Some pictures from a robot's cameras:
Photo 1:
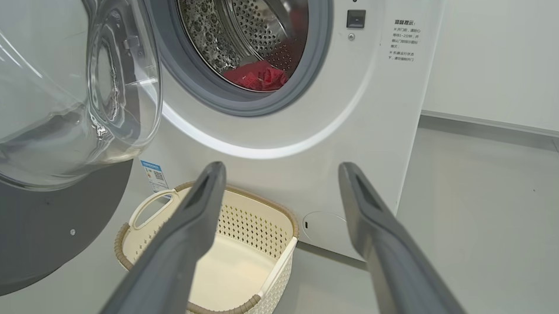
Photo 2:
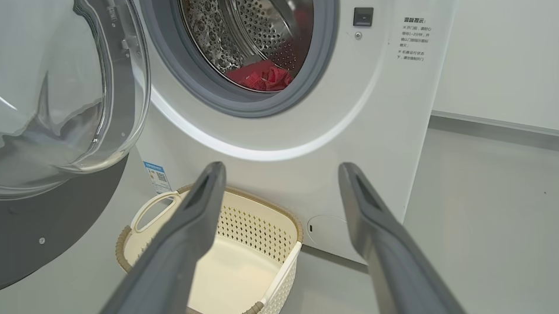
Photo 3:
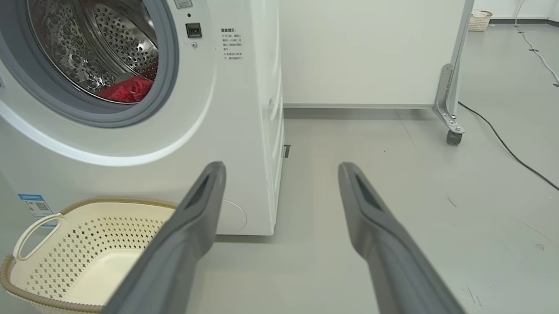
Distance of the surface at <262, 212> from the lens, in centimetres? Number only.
57.9

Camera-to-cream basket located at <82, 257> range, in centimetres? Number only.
56.0

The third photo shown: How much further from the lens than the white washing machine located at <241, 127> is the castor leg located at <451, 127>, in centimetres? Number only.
45.7

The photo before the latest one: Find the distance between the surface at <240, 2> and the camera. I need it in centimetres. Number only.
75.3

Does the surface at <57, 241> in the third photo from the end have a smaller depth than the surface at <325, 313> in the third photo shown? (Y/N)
Y

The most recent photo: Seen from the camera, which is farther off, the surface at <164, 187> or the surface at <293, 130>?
surface at <293, 130>

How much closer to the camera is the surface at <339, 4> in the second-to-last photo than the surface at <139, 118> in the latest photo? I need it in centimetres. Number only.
15.4

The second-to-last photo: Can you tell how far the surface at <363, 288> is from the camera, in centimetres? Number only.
51.8

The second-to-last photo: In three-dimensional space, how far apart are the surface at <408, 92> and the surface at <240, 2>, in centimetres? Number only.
58.3

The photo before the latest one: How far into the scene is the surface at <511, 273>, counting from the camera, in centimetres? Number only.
52.6

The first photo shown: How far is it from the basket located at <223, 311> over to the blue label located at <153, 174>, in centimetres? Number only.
39.0

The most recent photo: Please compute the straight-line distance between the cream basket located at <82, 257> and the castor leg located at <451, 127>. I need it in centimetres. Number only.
106.2

